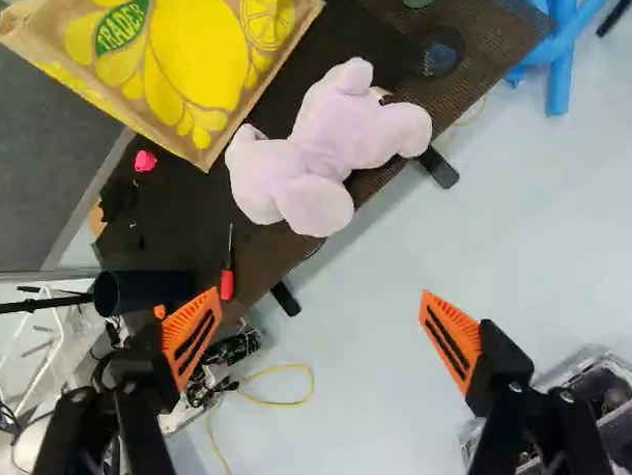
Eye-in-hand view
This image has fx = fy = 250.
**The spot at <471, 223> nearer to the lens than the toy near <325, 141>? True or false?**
False.

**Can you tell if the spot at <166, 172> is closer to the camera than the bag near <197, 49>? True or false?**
False.

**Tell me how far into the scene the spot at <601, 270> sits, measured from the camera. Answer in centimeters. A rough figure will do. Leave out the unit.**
74

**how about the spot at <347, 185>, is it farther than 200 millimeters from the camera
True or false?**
True.

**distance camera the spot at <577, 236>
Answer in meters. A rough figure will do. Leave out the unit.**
0.78

